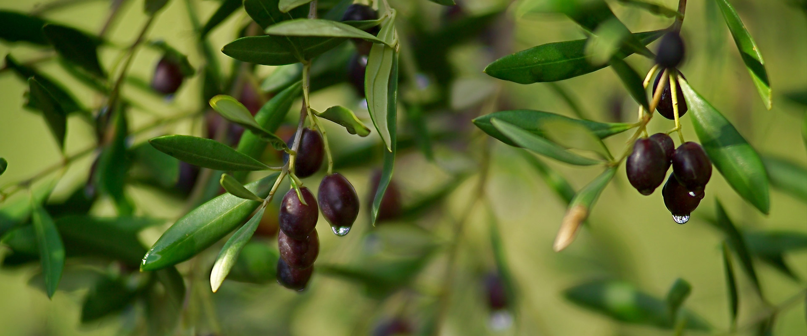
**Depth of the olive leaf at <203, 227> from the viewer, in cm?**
28.2

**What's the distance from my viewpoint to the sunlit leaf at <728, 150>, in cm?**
26.2

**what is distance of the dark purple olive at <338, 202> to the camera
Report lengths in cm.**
26.8

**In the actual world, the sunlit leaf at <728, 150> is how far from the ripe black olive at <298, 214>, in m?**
0.136

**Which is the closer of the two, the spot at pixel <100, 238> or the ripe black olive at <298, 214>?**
ripe black olive at <298, 214>

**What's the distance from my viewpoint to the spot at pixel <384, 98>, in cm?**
26.5

